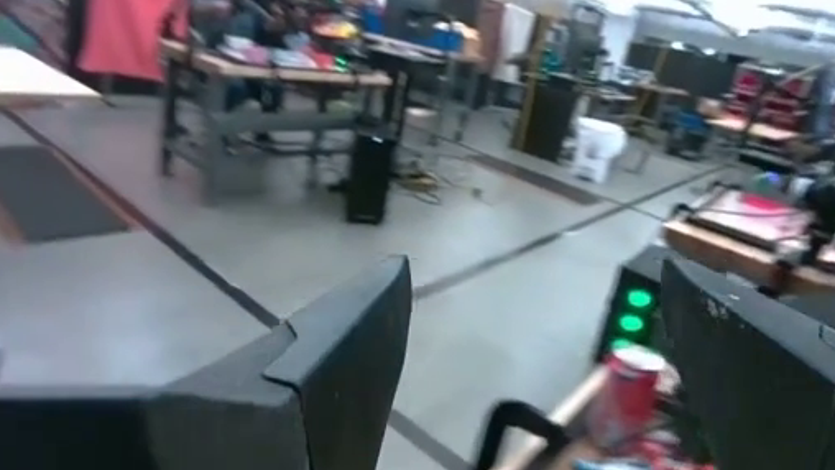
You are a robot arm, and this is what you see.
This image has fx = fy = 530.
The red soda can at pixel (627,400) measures 6.5 cm across.
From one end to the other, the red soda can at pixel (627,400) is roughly 12.6 cm.
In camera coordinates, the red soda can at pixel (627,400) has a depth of 61.5 cm.
